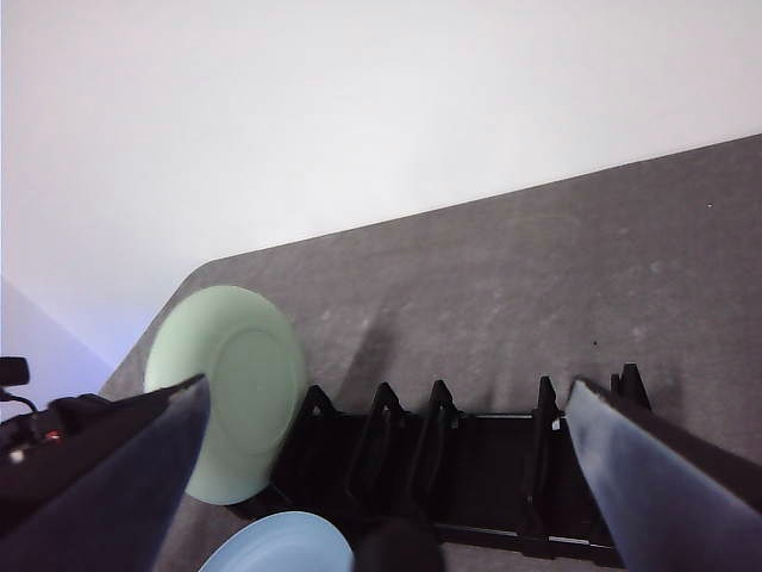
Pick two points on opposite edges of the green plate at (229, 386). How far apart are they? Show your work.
Physical size ≈ 18.4 cm
Edges: (191, 293), (268, 480)
Apparent size = √((268 − 191)² + (480 − 293)²) = 202 px
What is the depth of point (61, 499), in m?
0.078
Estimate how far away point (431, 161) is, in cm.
78.1
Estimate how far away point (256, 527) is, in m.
0.505
